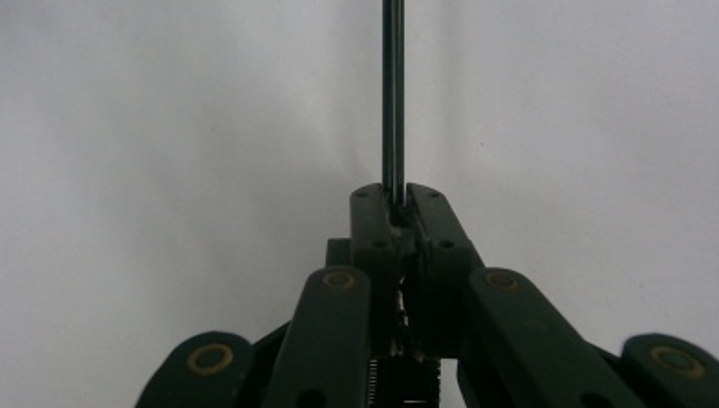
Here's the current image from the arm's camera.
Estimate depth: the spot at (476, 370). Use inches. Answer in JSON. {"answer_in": 2.9}
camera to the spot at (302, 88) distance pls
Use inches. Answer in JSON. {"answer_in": 5.3}
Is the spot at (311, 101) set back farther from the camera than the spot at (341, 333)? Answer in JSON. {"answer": true}
